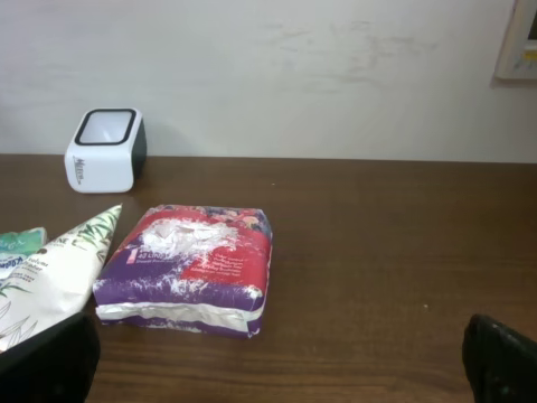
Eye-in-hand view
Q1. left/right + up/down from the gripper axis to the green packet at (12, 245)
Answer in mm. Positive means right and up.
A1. (-260, -116)

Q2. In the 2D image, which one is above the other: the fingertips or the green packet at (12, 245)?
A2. the green packet at (12, 245)

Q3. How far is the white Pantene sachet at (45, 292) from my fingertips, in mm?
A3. 274

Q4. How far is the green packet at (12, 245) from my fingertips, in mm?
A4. 366

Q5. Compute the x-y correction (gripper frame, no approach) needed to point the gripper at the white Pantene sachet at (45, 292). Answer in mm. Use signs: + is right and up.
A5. (-188, -118)

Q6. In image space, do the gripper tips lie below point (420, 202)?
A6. yes

